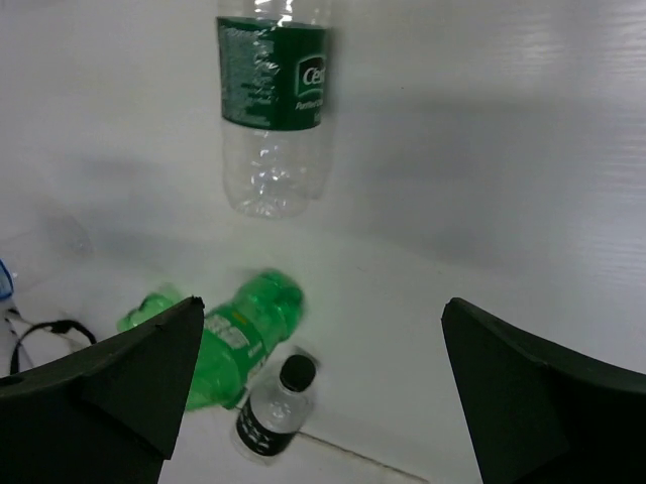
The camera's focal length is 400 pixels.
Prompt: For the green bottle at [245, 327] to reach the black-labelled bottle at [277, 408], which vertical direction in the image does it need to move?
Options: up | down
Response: down

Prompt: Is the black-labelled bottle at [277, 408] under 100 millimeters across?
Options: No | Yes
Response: Yes

